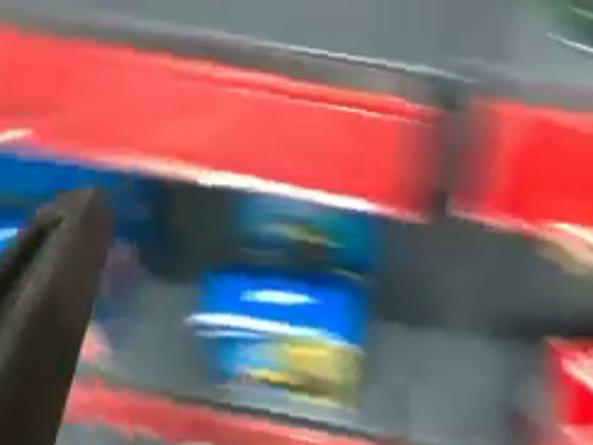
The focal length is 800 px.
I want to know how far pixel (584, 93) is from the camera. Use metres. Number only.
0.222
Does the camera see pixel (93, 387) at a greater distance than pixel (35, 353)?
Yes
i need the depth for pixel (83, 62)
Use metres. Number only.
0.241
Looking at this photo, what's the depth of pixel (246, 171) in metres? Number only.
0.249
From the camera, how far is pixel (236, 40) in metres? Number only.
0.239
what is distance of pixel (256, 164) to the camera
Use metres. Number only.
0.247
